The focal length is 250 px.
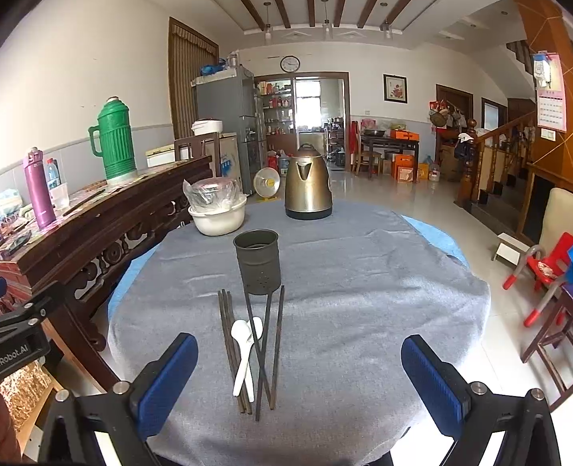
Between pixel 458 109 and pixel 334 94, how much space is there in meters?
2.621

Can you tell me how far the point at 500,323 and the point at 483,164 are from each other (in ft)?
7.684

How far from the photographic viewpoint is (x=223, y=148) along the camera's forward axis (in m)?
2.367

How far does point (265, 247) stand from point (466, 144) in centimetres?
315.4

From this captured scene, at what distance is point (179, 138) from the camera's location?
2.510 m

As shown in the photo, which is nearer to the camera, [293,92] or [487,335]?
[487,335]

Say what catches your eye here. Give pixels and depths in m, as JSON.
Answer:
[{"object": "grey tablecloth", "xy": [334, 301], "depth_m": 0.403}, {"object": "glossy floor", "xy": [378, 193], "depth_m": 3.136}]

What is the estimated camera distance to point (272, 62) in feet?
12.911

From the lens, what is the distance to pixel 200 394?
0.821 feet

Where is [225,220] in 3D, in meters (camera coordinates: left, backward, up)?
(0.176, -0.691, 0.039)

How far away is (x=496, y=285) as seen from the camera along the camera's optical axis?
1.215m

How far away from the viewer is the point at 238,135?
2.897 m

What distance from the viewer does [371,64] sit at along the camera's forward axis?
3699 mm

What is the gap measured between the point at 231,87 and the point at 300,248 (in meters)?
2.893

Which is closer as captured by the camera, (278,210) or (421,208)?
(278,210)

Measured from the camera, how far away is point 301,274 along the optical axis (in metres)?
0.487

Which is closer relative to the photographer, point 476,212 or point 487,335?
point 487,335

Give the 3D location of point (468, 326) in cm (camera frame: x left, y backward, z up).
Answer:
(-31.3, -31.5, -15.1)
